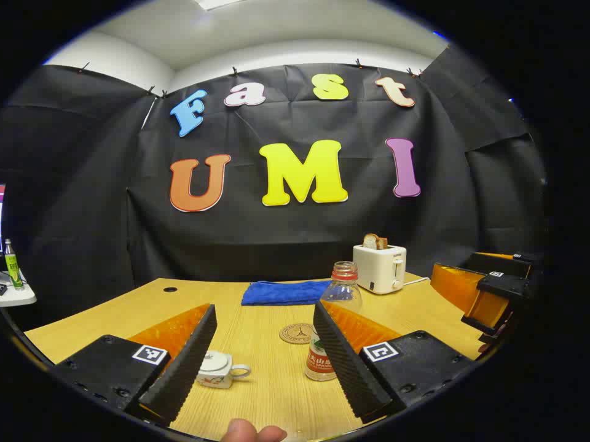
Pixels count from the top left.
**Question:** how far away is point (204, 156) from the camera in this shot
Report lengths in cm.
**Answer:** Roughly 80.9 cm.

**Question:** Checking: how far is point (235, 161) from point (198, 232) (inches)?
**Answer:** Roughly 15.2 in.

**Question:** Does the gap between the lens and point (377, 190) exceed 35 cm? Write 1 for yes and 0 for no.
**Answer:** 1

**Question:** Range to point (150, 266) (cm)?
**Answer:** Roughly 73.4 cm.

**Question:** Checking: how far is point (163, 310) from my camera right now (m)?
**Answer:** Roughly 0.399 m.

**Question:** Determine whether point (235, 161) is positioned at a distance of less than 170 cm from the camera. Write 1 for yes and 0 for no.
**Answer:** 1

